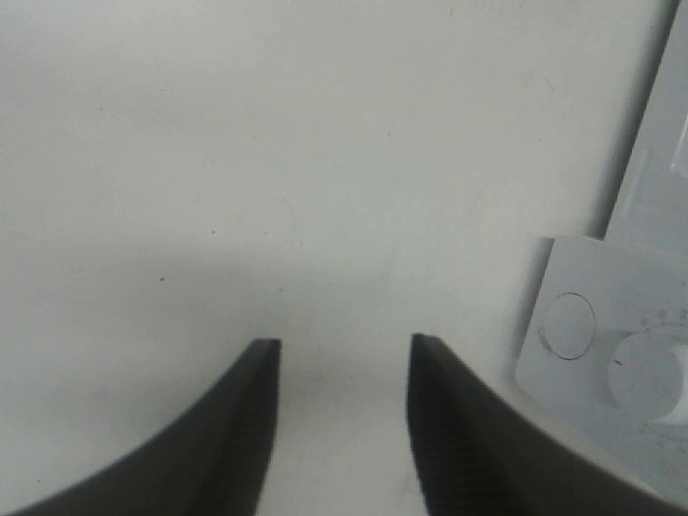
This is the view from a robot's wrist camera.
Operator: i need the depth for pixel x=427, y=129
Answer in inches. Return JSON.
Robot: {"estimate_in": 11.5}
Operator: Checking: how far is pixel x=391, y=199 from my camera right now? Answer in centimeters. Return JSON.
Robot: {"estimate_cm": 29.4}
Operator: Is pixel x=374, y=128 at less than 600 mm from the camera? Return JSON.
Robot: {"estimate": true}
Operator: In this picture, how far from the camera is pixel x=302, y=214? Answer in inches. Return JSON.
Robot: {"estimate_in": 11.0}
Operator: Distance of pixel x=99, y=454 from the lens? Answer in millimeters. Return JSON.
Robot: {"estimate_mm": 272}
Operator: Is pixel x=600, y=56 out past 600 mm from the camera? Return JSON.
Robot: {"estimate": false}
